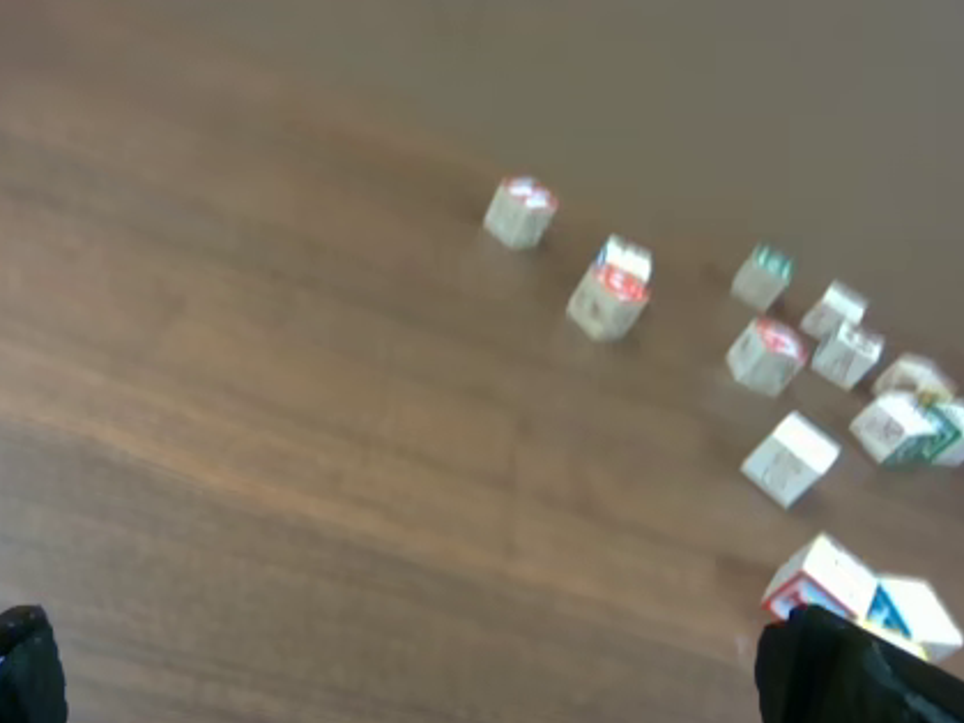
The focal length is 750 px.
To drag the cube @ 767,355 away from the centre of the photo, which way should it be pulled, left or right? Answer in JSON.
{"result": "right"}

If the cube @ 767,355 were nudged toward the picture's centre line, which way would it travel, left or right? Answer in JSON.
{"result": "left"}

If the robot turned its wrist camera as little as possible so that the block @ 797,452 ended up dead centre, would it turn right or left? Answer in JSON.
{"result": "right"}

